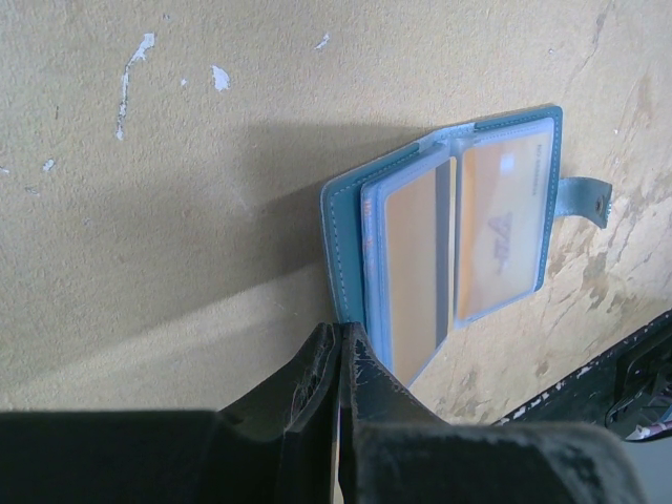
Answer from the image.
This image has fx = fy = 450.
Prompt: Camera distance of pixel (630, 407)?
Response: 36.7 centimeters or so.

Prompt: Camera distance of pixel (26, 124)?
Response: 12.2 centimeters or so.

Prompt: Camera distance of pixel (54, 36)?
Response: 11.8 centimeters or so.

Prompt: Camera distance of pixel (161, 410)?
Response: 17.4 centimeters or so.

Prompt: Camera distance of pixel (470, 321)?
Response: 22.8 centimeters or so.

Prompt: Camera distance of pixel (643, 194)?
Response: 28.5 centimeters or so.

